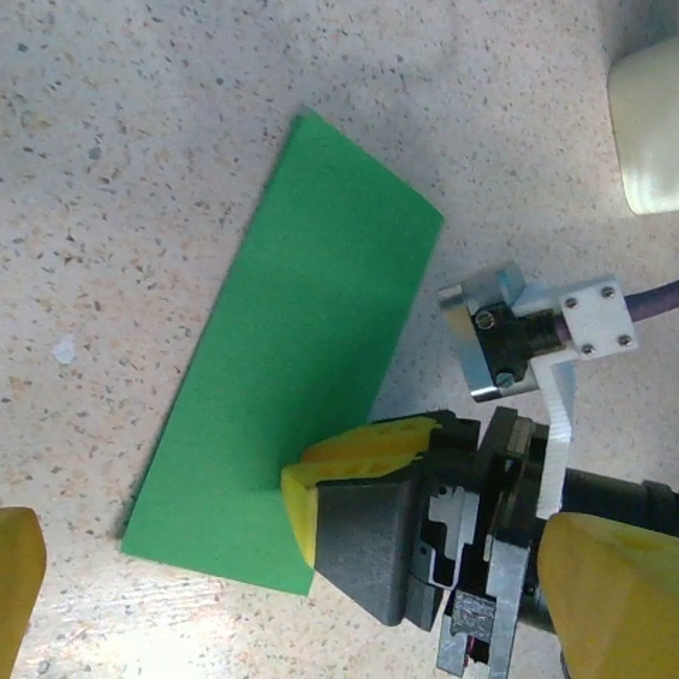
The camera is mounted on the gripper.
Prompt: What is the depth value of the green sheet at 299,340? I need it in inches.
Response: The camera is 9.8 in from the green sheet at 299,340.

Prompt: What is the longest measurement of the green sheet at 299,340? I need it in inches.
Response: Best guess, 8.0 in.

